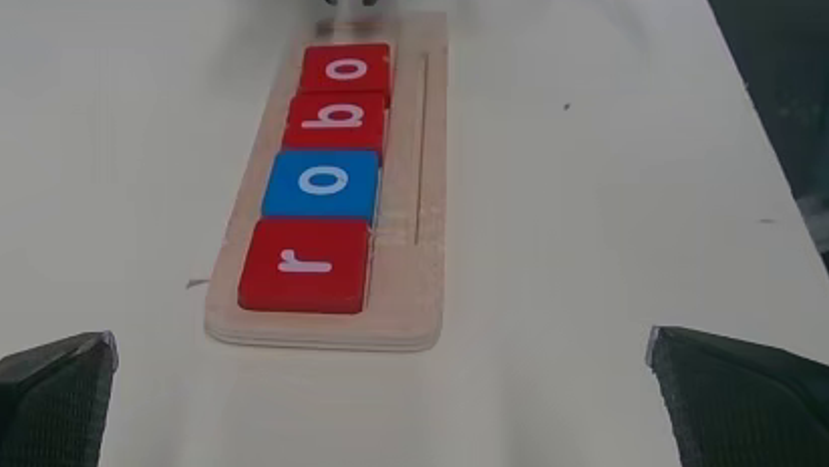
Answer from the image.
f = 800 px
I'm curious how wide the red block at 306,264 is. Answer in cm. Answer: 3.2 cm
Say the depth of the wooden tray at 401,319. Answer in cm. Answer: 19.3 cm
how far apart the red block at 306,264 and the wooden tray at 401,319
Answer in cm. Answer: 2.9 cm
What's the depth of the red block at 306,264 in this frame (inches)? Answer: 8.0 in
